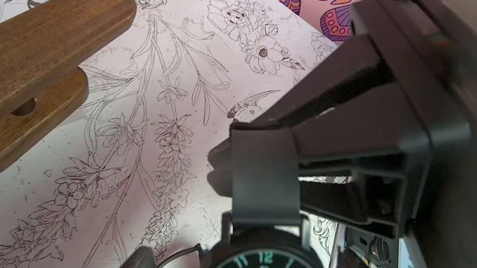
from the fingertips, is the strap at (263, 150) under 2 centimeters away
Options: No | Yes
No
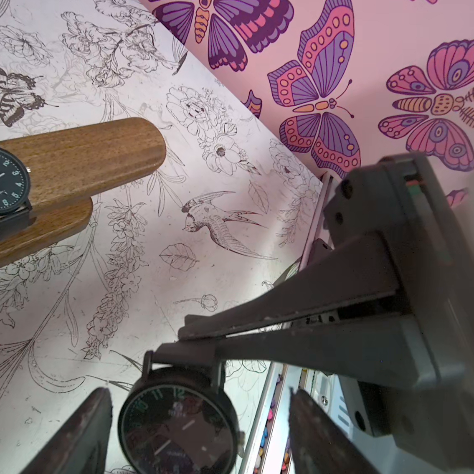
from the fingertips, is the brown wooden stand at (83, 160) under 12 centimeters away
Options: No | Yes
No
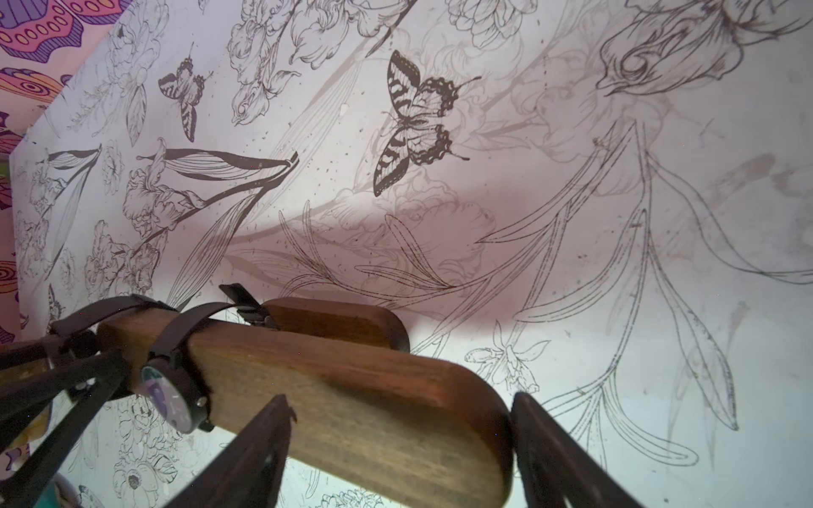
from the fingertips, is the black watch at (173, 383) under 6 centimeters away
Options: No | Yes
No
